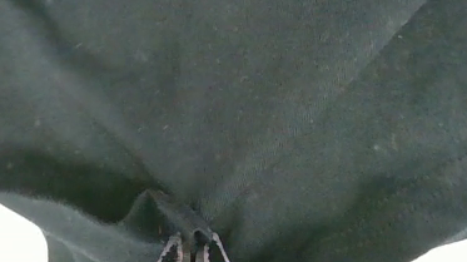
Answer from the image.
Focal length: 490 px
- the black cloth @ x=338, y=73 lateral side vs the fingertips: right
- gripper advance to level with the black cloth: 34 mm
